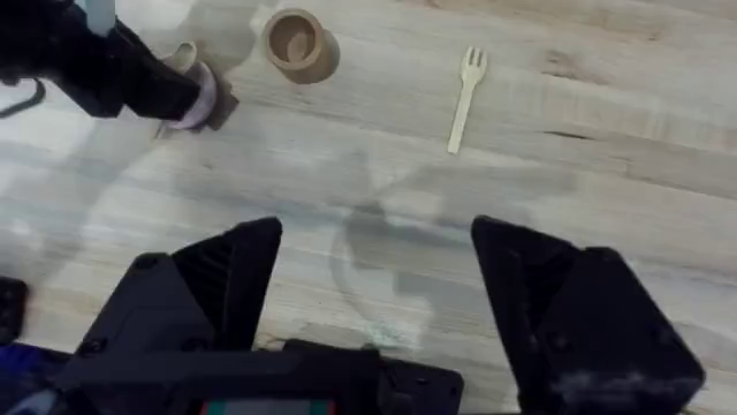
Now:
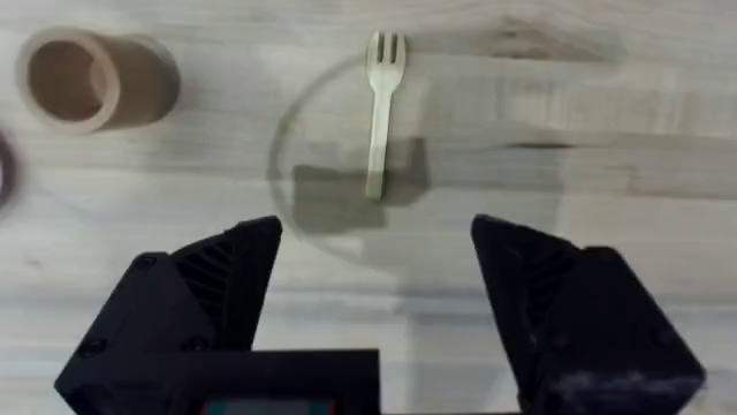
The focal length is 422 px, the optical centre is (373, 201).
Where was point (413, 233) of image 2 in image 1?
[475, 183]
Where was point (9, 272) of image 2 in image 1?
[190, 170]
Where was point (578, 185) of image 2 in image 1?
[592, 165]
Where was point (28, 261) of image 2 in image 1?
[205, 163]
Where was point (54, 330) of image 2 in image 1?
[207, 218]
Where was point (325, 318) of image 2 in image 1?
[402, 238]
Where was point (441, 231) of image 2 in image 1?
[494, 185]
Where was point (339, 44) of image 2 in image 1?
[445, 51]
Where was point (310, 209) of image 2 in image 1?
[406, 155]
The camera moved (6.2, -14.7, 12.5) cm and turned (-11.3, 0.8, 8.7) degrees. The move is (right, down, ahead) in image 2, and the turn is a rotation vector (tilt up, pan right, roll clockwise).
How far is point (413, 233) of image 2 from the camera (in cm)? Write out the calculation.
In image 1: (475, 183)
Lens distortion: small
Without the rotation = (475, 183) rotated by (11.3, -0.8, -8.7) degrees = (462, 83)
Parallax in y = 83 - 233 = -150 px
Pixels from centre = 83 - 201 = -118 px
Depth = (focal length · move down - pixels from centre · move ahead) / parallax = (422 · (-14.7) - (-118) · 12.5) / (-150) = (-6203.4 - (-1475)) / (-150) = -4728.4 / (-150) = 31.5 cm
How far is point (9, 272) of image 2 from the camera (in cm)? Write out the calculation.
In image 1: (190, 170)
Lens distortion: small
Without the rotation = (190, 170) rotated by (11.3, -0.8, -8.7) degrees = (169, 114)
Parallax in x = 169 - 9 = 160 px
Pixels from centre = 169 - 373 = -204 px
Depth = (focal length · move right - pixels from centre · move ahead) / parallax = (422 · 6.2 - (-204) · 12.5) / 160 = (2616.4 - (-2550)) / 160 = 5166.4 / 160 = 32.3 cm
